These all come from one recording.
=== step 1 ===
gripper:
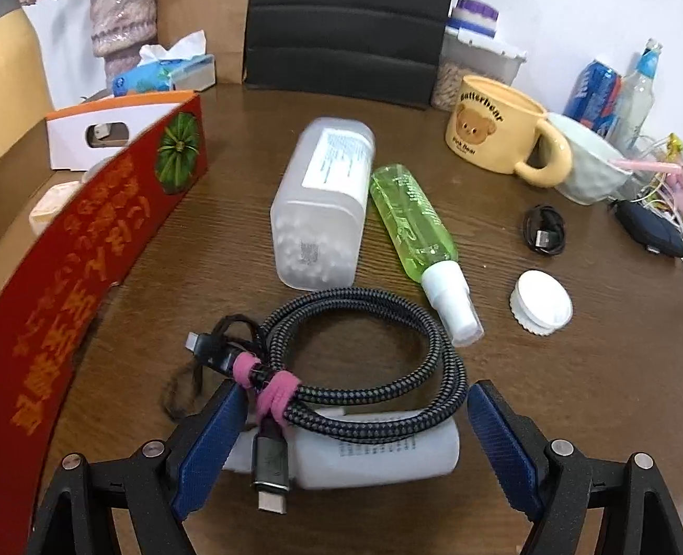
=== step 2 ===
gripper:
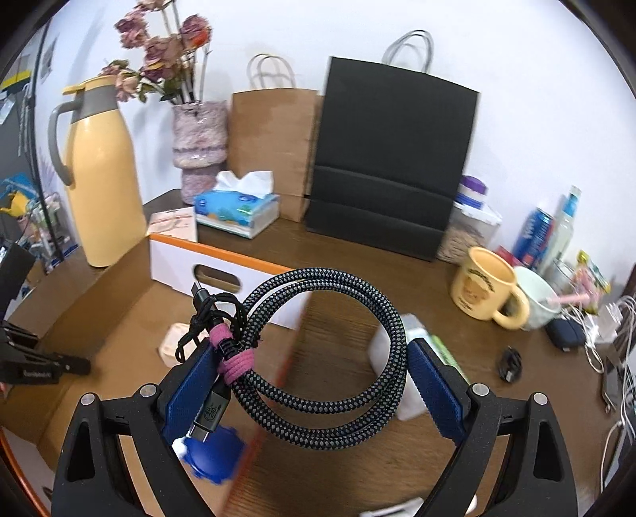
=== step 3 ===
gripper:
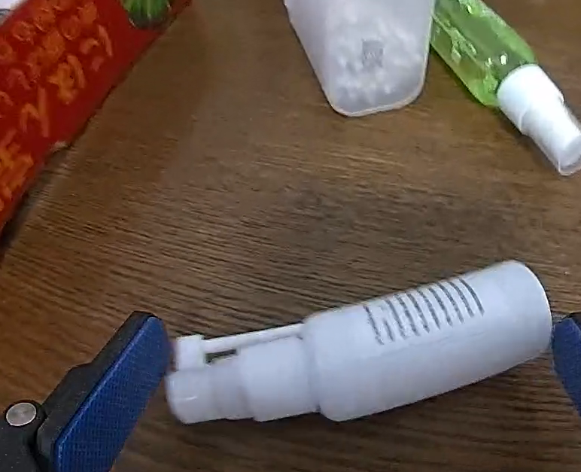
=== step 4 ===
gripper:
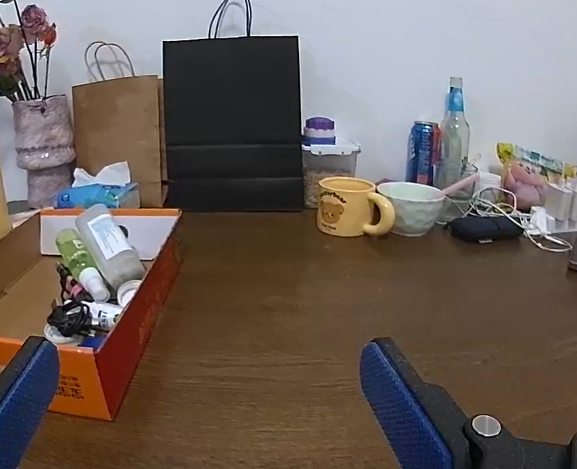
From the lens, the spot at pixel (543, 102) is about 83.4cm away.
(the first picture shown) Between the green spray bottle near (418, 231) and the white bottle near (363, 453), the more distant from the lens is the green spray bottle.
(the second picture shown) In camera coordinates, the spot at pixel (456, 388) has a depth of 6.8cm.
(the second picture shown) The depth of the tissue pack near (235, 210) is 38.1cm.
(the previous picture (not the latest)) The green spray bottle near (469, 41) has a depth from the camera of 16.3cm.
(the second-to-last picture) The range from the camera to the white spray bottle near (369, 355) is 9.8cm.
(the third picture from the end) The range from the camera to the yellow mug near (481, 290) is 28.4cm.
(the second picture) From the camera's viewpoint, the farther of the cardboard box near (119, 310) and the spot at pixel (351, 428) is the cardboard box near (119, 310).
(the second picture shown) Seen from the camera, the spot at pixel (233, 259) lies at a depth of 24.3cm.
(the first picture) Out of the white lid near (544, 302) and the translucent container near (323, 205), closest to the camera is the translucent container.
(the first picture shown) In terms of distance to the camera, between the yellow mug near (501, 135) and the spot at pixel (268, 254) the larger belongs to the yellow mug near (501, 135).
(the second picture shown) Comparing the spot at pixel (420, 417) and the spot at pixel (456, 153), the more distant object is the spot at pixel (456, 153).
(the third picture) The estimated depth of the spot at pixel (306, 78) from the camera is 19.4cm.
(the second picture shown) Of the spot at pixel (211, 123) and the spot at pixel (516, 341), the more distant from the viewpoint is the spot at pixel (211, 123).
